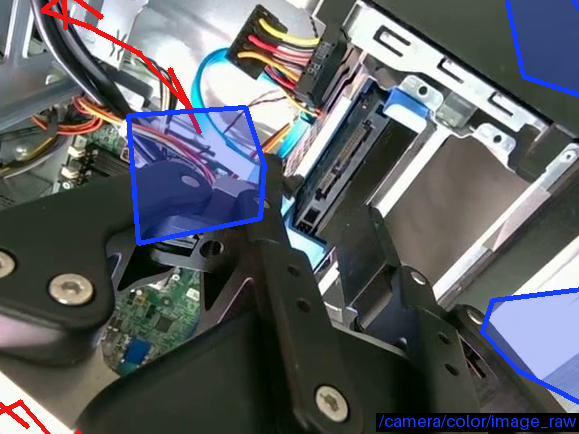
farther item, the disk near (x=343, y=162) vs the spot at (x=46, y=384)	The disk near (x=343, y=162).
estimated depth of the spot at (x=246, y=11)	288 mm.
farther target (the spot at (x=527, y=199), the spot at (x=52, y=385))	The spot at (x=527, y=199).
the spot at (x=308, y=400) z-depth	62 mm.
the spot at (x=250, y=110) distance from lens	322 mm.
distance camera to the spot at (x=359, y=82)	172 mm.
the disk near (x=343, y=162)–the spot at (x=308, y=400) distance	128 mm.
